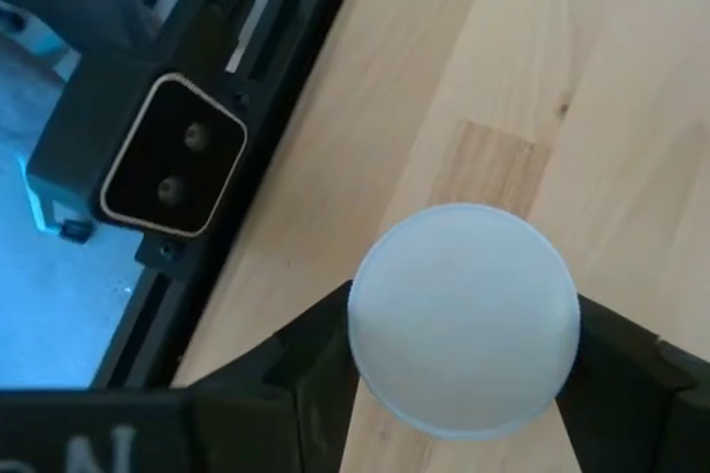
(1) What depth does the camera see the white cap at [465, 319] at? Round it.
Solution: 8 cm
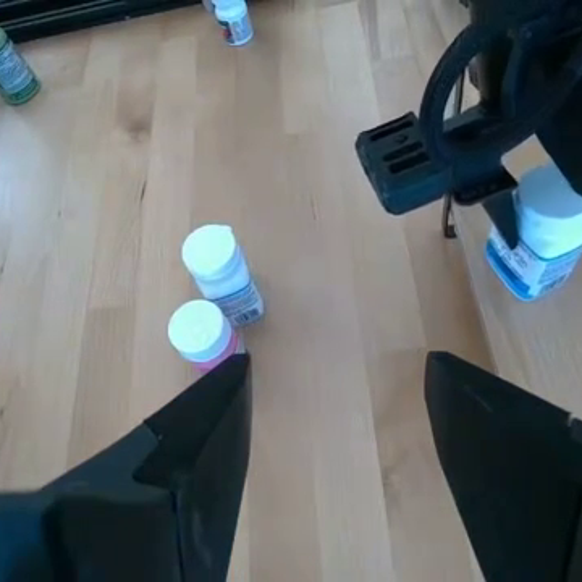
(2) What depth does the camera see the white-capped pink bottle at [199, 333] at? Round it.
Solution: 34 cm
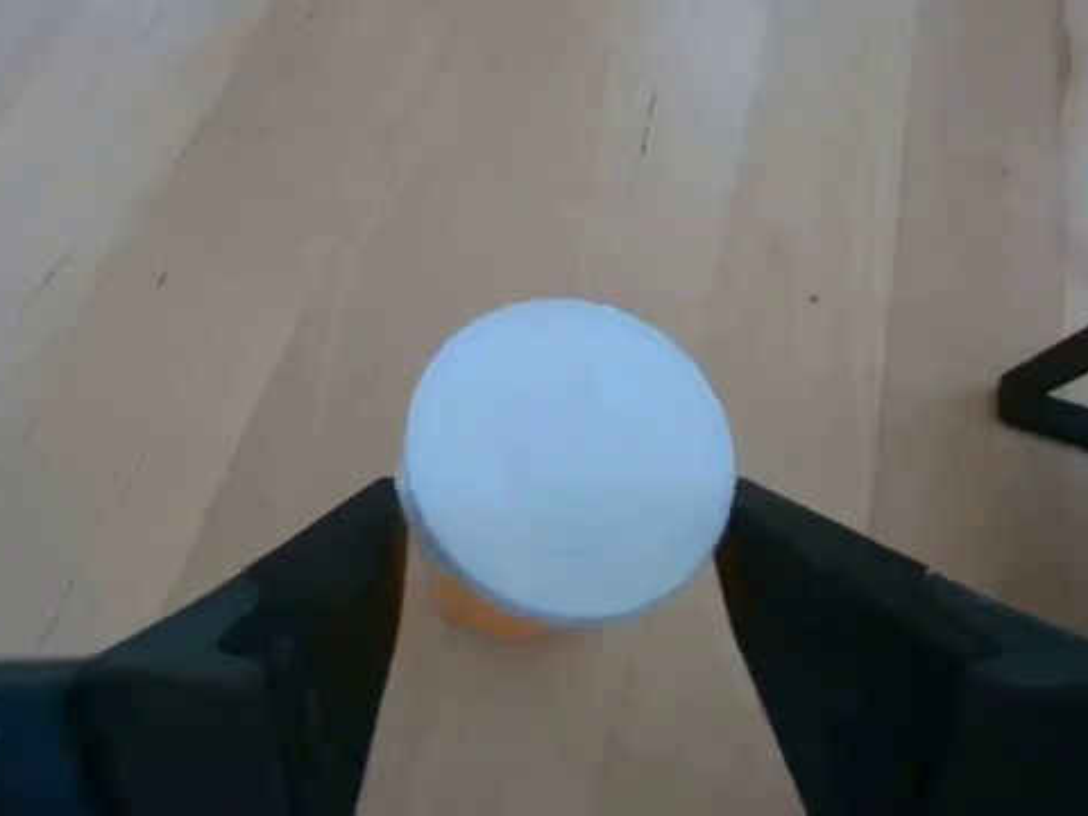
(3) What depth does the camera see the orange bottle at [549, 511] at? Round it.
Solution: 9 cm
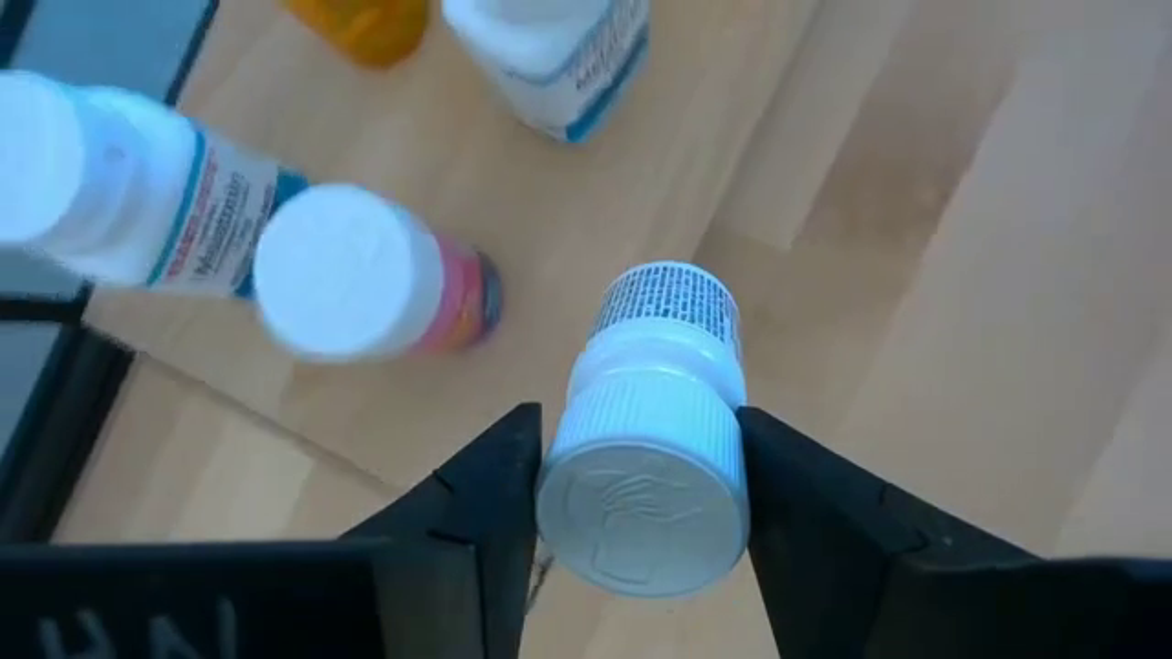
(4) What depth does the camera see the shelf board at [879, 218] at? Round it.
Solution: 24 cm
